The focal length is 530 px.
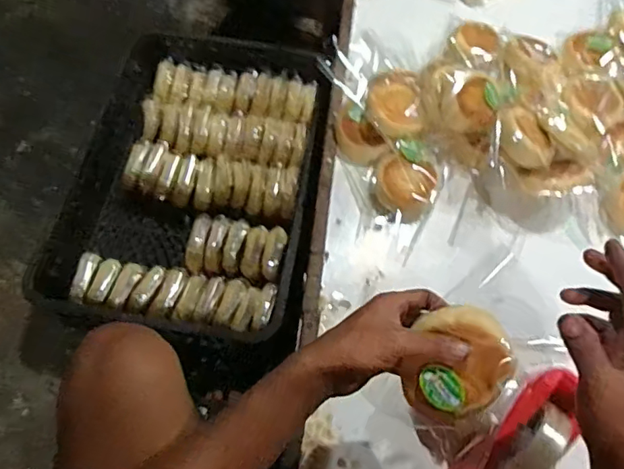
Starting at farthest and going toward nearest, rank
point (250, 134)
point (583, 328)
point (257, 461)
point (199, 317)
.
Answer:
point (250, 134)
point (199, 317)
point (257, 461)
point (583, 328)

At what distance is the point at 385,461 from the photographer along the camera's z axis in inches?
24.40

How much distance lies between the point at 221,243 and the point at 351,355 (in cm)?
52.9

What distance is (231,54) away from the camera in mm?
1116

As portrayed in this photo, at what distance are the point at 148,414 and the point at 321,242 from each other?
34.3 cm

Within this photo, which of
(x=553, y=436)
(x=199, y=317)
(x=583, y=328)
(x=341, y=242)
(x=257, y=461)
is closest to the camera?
(x=583, y=328)

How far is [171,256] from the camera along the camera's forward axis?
100.3cm

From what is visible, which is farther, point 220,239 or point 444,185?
point 220,239

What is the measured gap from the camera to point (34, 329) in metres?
0.94

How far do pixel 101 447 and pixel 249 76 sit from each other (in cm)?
82.6

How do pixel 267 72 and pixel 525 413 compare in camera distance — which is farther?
pixel 267 72

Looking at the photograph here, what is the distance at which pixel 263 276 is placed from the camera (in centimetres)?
92.1

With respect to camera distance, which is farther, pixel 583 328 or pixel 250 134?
pixel 250 134

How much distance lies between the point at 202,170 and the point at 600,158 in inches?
25.65

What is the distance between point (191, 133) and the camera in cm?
103.2

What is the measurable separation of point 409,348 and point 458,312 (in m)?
0.06

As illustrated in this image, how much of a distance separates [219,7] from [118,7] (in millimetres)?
265

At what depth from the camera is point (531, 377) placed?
23.04 inches

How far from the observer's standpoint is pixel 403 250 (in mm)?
717

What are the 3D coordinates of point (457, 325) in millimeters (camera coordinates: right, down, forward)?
(121, 76, 451)

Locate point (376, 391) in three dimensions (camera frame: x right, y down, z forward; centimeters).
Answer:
(7.7, 18.8, 64.8)

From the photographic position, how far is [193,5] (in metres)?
1.33

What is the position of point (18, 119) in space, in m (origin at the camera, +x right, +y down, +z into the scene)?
(-0.653, -0.255, 1.168)
